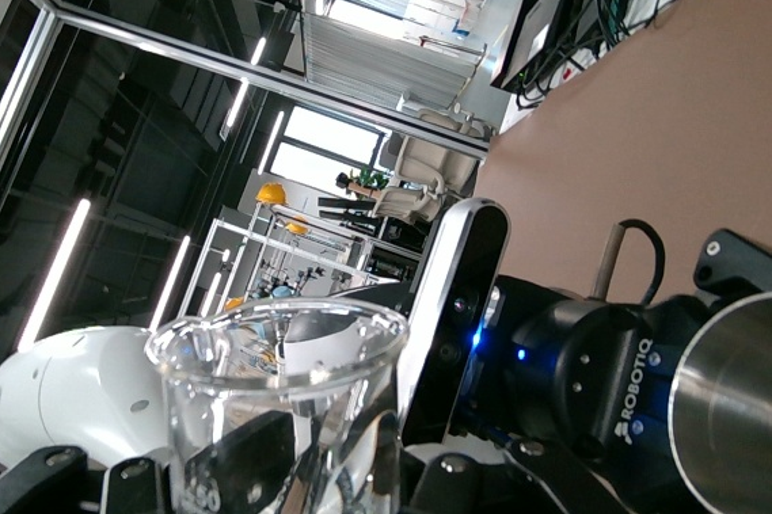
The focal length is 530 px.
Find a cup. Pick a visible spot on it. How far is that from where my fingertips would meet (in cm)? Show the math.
Where the fingertips would meet: at (306, 412), depth ≈ 16.4 cm
Cup: at (281, 399), depth ≈ 9.1 cm
Ahead = object depth - fingertip depth = 9.1 - 16.4 = -7.3 cm
Right of the fingertips ≈ 0.0 cm
Down from the fingertips ≈ -2.9 cm
Total distance = sqrt(ahead^2 + right^2 + down^2) = sqrt((-7.3)^2 + 0.0^2 + (-2.9)^2) = 7.9 cm
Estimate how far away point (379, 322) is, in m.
0.12
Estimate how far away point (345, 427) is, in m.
0.10
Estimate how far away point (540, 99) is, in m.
1.00
